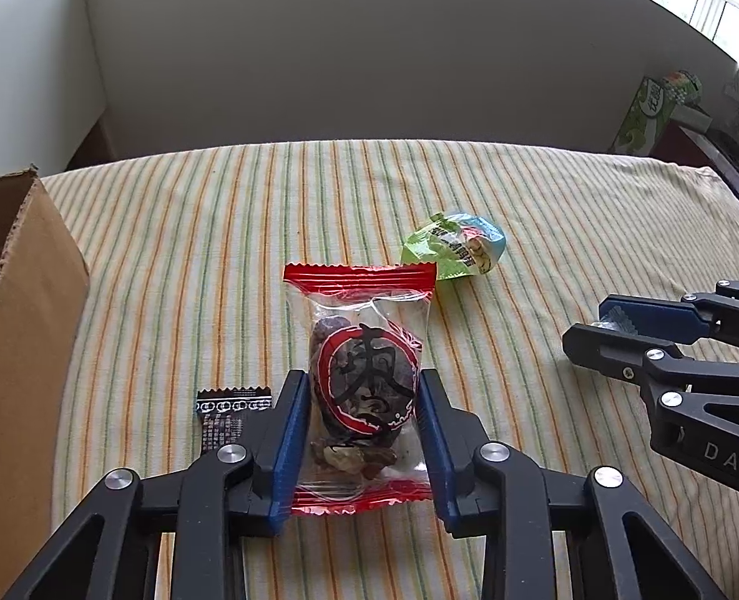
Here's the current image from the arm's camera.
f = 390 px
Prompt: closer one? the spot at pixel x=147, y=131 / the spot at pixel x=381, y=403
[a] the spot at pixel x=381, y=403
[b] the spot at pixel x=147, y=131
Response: a

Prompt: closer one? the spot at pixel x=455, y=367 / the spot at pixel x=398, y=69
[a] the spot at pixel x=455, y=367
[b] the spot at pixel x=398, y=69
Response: a

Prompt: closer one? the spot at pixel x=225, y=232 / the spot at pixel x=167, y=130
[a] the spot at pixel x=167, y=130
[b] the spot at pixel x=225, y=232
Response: b

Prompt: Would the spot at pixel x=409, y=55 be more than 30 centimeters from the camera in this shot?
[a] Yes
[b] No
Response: a

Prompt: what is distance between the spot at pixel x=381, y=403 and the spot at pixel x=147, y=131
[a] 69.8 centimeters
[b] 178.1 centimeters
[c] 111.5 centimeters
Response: a

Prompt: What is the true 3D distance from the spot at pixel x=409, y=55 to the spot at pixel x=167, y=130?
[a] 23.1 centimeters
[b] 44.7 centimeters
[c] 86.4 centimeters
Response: b

